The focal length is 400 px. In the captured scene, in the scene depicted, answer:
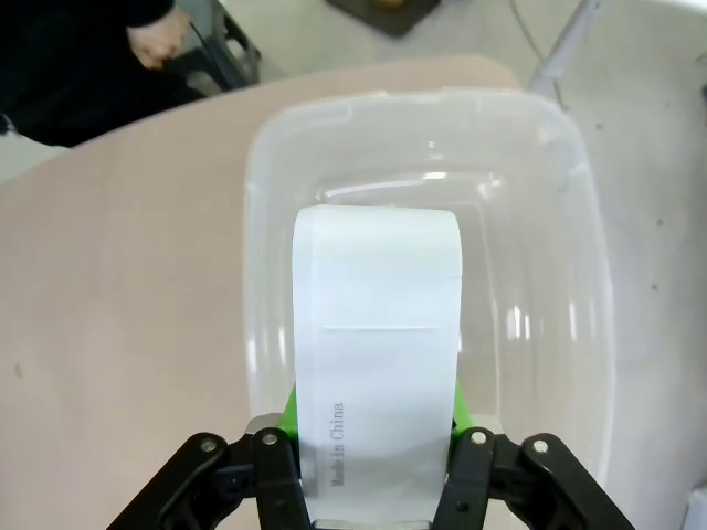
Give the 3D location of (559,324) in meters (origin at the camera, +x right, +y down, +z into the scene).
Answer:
(0.165, 0.041, 0.292)

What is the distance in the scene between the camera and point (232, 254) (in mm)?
328

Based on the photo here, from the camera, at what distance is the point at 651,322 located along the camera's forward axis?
1.126m

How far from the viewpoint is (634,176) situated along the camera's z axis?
1.165 m

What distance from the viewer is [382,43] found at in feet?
4.178

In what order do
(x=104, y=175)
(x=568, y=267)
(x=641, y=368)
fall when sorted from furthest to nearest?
(x=641, y=368)
(x=104, y=175)
(x=568, y=267)

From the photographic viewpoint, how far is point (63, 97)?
1.306 ft

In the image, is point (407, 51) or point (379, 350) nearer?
point (379, 350)

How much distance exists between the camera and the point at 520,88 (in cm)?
31.9

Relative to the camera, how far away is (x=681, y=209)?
3.733 ft

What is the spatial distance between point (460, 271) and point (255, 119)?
0.975 ft

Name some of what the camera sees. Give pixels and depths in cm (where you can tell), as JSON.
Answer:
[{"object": "unwrapped clock", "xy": [376, 310], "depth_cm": 9.9}, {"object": "clear plastic bin", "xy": [420, 105]}]

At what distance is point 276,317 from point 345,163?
13.3cm

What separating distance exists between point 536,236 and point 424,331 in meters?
0.241

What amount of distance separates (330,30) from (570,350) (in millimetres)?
1412

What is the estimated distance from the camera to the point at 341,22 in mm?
1292

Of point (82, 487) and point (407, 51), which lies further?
point (407, 51)

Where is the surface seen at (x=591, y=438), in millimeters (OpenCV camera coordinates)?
(150, 104, 207)
